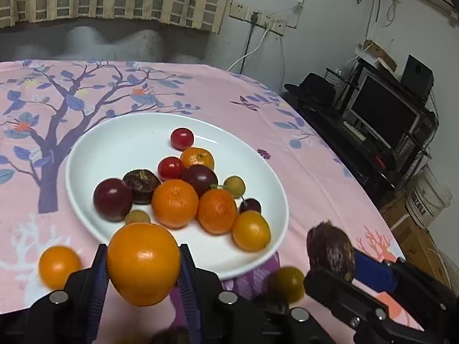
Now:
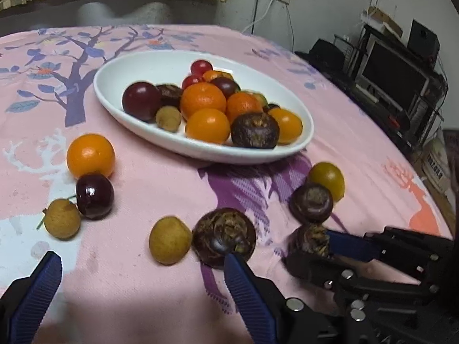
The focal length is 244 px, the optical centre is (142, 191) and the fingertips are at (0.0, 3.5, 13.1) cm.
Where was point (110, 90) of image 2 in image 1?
[82, 179]
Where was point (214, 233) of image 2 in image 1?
out of view
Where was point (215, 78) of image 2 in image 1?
[192, 165]
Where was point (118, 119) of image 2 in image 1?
[87, 226]
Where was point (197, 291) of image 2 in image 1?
out of view
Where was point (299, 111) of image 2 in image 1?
[276, 202]
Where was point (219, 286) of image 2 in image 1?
out of view
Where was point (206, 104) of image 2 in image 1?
[176, 208]
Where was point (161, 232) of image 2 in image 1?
out of view
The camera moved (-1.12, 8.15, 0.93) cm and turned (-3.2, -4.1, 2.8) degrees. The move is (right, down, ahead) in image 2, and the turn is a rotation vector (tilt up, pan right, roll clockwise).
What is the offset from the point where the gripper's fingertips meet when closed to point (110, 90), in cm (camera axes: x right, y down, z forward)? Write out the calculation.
In image 1: (82, 179)
Lens distortion: too large to triangulate
Depth by eye: about 25.4 cm
Right of the camera: about -3.5 cm
Down from the camera: about -11.3 cm
Offset = (right, down, depth) - fingertips = (-3.5, -11.3, 25.4) - (0.0, 3.5, 13.1) = (-3.5, -14.8, 12.3) cm
Would the fingertips close on that exact spot? no
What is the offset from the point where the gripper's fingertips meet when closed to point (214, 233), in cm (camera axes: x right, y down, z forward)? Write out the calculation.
In image 1: out of view, so can't triangulate
Depth by eye: about 14.3 cm
Right of the camera: about 4.4 cm
Down from the camera: about 2.5 cm
Offset = (right, down, depth) - fingertips = (4.4, 2.5, 14.3) - (0.0, 3.5, 13.1) = (4.4, -1.0, 1.2) cm
Would the fingertips close on that exact spot? maybe
